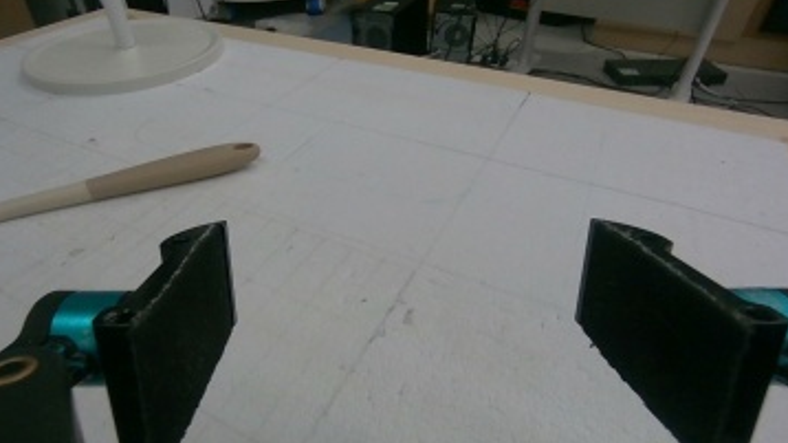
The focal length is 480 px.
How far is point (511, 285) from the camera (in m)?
0.26
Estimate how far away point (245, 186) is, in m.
0.33
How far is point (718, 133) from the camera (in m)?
0.38
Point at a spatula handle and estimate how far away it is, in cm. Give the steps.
Location: (214, 159)
Endpoints: (90, 191), (259, 149)
Size in the image = √((259 - 90)² + (191 - 149)²) = 174 px
Actual size ≈ 11.5 cm
Distance from the camera = focal length × actual size / size in the image = 480 × 11.5 / 174 = 31.7 cm
